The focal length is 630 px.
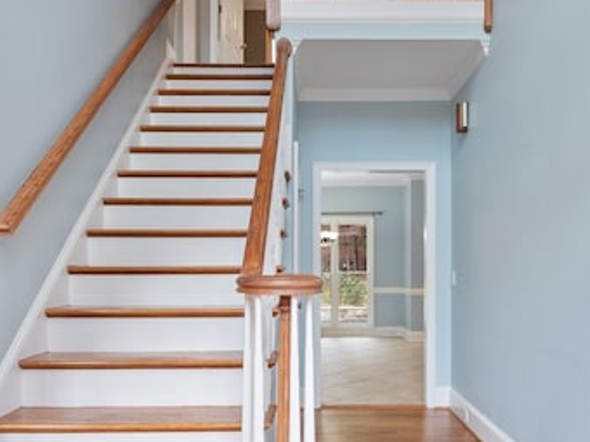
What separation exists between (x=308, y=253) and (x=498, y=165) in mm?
1720

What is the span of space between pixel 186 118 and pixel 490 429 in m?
2.78

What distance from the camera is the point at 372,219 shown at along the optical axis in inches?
426

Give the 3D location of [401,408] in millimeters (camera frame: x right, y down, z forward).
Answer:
(836, 1464, 4741)

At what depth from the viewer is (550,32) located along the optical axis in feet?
9.34

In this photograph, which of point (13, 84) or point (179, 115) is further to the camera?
point (179, 115)

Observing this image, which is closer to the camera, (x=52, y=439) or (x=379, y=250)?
(x=52, y=439)

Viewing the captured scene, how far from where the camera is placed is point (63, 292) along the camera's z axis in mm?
2939

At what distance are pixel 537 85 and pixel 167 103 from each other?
2.57 meters

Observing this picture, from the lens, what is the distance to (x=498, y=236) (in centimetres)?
362

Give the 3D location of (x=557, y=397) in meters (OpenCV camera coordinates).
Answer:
(1.17, 0.78, 2.64)

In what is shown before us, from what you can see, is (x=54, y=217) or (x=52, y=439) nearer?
(x=52, y=439)

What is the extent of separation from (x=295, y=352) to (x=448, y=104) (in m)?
3.61

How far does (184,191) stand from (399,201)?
24.7 ft

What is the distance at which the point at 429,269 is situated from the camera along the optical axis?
4833mm

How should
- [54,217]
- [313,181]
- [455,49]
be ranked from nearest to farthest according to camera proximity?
[54,217], [455,49], [313,181]

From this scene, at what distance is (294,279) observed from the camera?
167cm

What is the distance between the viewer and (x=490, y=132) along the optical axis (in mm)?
3823

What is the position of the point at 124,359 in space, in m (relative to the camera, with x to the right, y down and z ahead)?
(-0.67, 0.55, 2.50)

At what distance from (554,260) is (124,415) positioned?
1.92 m

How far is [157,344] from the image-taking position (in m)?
2.72

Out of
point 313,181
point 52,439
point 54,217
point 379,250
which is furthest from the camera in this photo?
point 379,250

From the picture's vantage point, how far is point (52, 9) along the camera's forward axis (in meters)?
2.95
